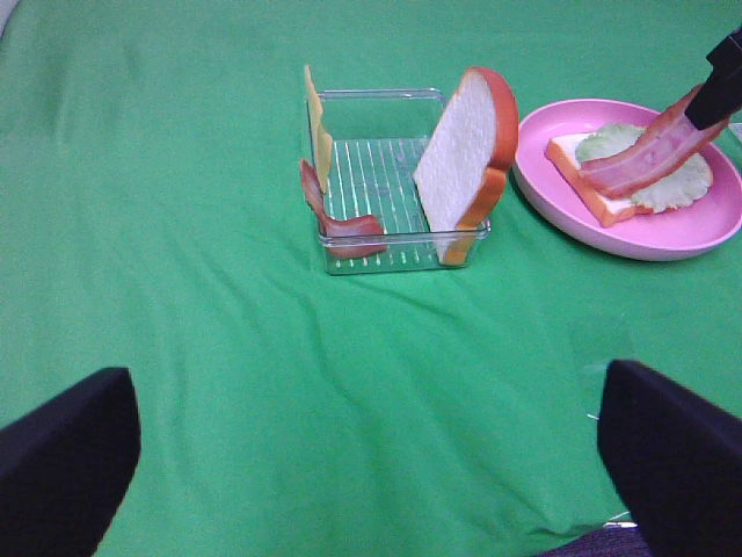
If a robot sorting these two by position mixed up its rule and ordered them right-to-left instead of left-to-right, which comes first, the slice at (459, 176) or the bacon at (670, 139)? the bacon
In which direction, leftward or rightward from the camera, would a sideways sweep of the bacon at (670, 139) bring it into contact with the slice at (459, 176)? leftward
